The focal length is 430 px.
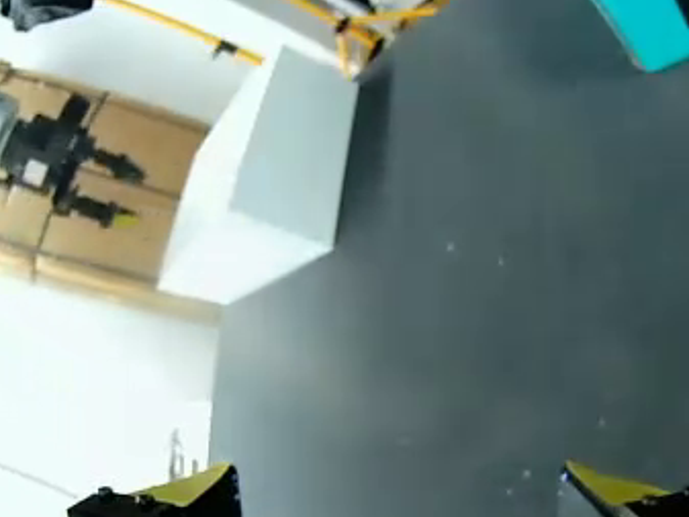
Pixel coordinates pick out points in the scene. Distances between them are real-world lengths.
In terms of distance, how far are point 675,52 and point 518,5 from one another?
22.6 centimetres

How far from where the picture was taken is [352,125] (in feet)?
1.99

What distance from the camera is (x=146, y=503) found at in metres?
0.07

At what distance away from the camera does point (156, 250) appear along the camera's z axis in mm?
1456

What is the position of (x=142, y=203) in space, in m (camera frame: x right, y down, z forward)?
(-0.753, -0.223, 1.484)

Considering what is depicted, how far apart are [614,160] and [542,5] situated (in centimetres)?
22.7

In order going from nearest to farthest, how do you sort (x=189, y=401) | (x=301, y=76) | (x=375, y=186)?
(x=375, y=186)
(x=301, y=76)
(x=189, y=401)

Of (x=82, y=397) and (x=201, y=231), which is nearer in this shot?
(x=201, y=231)

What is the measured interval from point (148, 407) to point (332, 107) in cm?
127.0

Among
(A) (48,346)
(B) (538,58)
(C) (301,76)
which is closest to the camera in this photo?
(B) (538,58)

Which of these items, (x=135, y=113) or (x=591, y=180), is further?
(x=135, y=113)

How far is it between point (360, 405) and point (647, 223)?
0.29m

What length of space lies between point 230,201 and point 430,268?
0.23m

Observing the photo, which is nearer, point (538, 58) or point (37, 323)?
point (538, 58)

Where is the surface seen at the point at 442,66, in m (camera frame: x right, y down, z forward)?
(0.108, -0.231, 0.470)

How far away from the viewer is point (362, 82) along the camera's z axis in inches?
25.00

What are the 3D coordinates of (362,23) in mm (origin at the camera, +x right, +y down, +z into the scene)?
(60, -1308, 2151)

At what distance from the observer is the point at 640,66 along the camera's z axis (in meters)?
0.25

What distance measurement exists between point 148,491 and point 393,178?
0.43 meters

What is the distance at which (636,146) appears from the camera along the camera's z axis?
0.778ft

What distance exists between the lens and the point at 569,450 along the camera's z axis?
212mm

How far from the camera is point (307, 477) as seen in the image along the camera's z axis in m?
0.43

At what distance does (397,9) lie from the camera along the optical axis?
7.261 ft
